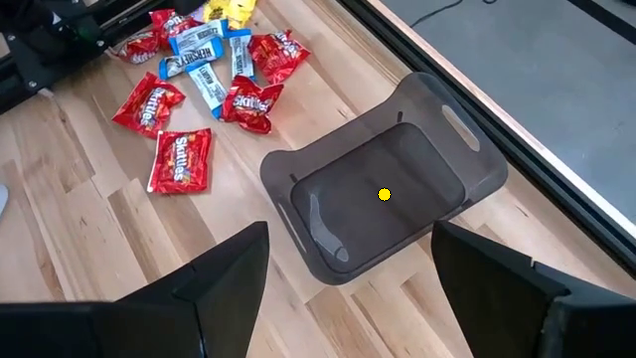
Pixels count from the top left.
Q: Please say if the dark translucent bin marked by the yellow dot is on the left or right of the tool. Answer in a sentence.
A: Measured against the claw, the dark translucent bin marked by the yellow dot lies right.
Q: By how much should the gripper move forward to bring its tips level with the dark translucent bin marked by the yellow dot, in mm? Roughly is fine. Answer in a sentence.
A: Depth-wise, along the approach, the dark translucent bin marked by the yellow dot lies in front of the fingers by 240 mm.
